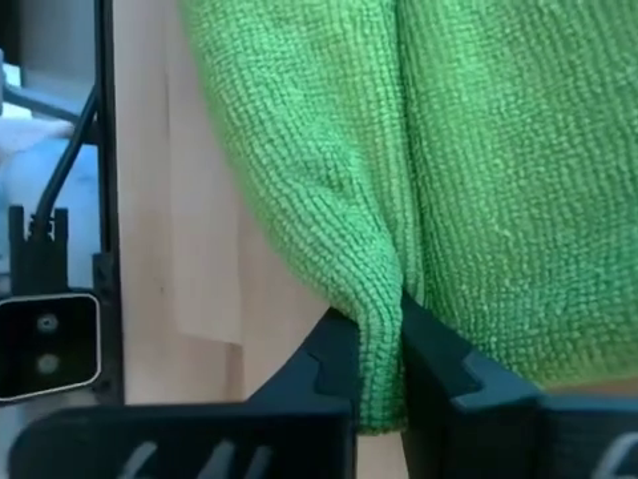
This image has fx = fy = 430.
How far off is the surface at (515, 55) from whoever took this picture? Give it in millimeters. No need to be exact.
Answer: 91 mm.
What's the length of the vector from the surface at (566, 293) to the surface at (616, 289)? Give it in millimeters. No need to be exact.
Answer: It's about 9 mm.
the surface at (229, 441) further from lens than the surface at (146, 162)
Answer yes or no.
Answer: no
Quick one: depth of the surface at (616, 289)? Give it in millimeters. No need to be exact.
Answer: Its depth is about 81 mm.
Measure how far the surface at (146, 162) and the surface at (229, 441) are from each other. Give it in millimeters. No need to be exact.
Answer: Roughly 157 mm.
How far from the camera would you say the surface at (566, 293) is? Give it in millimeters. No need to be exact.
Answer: Roughly 86 mm.
